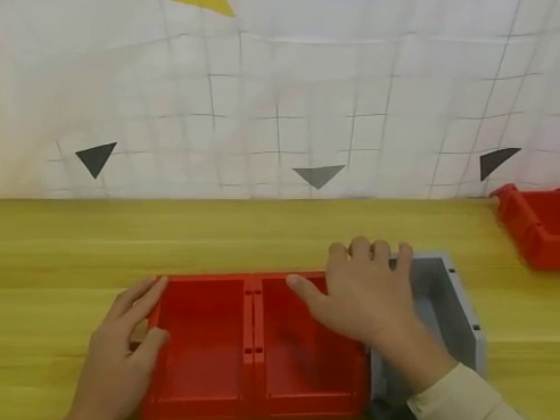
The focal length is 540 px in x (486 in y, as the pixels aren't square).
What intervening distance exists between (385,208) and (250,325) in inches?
14.01

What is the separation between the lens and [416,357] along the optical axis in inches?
18.25

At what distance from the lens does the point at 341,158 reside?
0.781 m

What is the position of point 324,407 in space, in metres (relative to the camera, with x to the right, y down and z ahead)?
(0.041, 0.202, 0.527)

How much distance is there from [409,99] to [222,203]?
330 mm

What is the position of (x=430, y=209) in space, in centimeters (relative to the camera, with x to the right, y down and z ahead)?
(22.8, -0.1, 82.4)

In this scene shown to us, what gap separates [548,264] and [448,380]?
0.332 meters

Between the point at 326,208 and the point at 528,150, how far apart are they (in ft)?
1.002

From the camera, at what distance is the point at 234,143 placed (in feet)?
2.502

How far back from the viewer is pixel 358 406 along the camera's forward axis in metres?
0.529

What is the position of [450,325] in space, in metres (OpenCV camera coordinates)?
(0.187, 0.138, 0.612)

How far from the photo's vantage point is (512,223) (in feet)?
2.458

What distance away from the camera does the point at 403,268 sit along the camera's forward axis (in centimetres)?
56.8

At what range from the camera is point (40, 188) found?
805 mm

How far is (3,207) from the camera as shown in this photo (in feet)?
2.639

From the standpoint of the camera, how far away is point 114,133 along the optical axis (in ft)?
2.453
